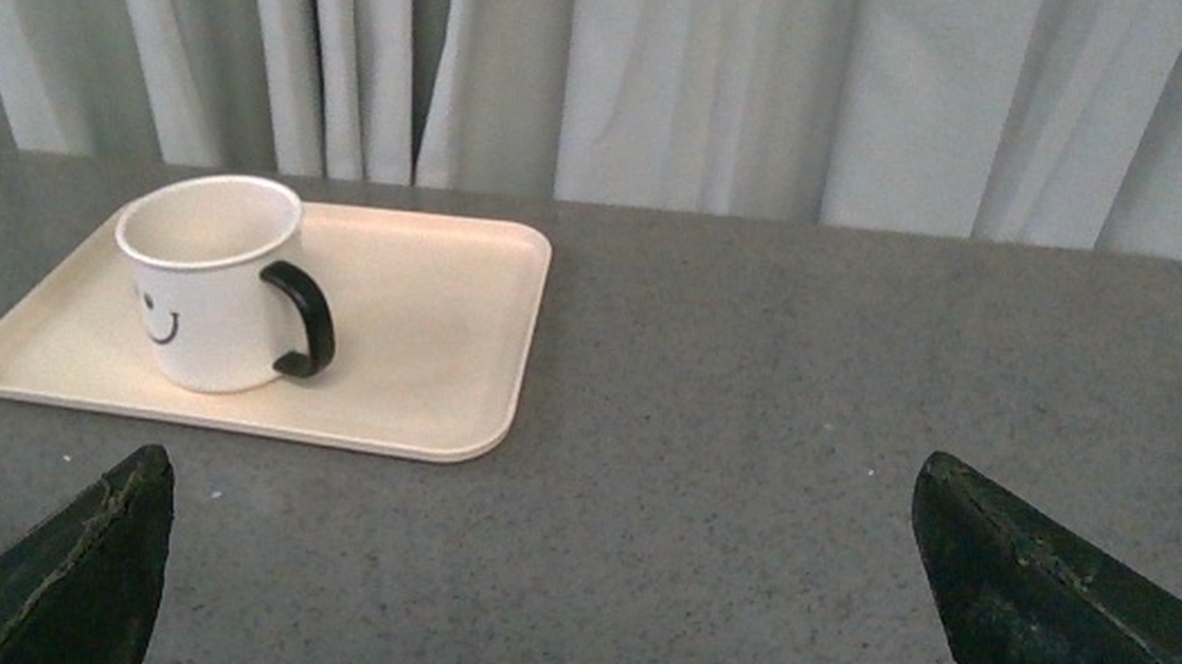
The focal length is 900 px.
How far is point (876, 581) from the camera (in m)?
0.38
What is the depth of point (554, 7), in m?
0.62
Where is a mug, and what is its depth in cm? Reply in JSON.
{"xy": [228, 300], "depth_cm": 43.8}
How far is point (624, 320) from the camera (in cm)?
54.2
